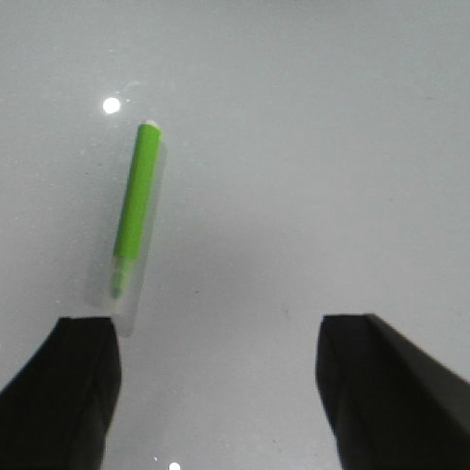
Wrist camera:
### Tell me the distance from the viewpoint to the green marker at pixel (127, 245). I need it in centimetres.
Approximately 30.7cm.

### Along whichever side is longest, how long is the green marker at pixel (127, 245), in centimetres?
12.0cm or so.

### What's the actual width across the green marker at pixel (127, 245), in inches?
It measures about 0.6in.

